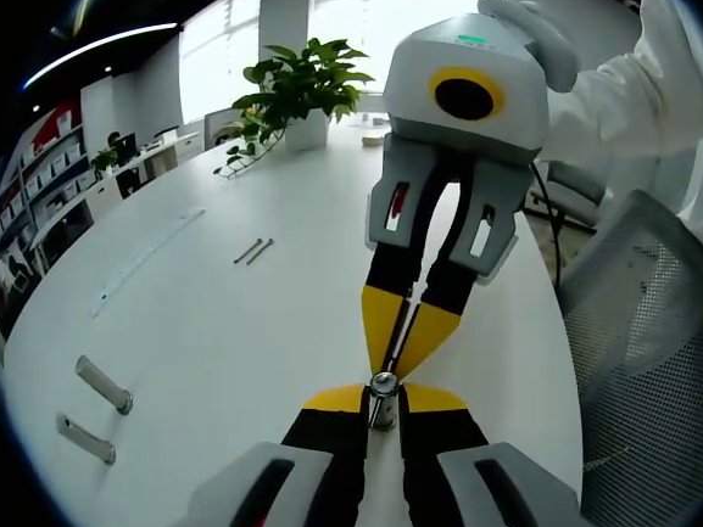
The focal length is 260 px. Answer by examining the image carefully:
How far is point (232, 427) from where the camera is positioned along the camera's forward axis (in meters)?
0.145

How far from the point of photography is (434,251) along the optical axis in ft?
0.964

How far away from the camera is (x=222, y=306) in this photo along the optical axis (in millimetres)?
241

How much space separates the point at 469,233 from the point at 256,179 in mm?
536

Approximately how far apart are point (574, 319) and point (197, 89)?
13.920 feet

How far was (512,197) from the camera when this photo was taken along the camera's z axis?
0.106m

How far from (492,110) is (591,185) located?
2011mm

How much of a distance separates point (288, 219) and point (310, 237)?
0.224 ft

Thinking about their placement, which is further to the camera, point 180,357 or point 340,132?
point 340,132

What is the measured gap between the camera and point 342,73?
0.563 meters

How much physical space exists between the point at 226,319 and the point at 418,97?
0.238 m

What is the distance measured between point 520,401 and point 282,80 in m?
0.814

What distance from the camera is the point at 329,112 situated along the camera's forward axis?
0.590 meters

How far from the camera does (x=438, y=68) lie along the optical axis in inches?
2.69

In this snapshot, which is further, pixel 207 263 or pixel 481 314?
pixel 207 263

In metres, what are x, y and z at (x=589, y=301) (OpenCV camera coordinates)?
(0.248, 0.038, 0.183)

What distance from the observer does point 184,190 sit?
55.8 cm

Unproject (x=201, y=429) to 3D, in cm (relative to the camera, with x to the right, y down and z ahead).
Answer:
(-11.8, 12.1, 14.0)

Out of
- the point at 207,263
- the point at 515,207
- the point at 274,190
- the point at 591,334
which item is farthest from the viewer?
the point at 274,190

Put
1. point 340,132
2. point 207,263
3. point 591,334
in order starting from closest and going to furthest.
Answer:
point 591,334
point 207,263
point 340,132

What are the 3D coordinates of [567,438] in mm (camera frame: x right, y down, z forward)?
(157, 132, 106)

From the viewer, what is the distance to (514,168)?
4.12 inches
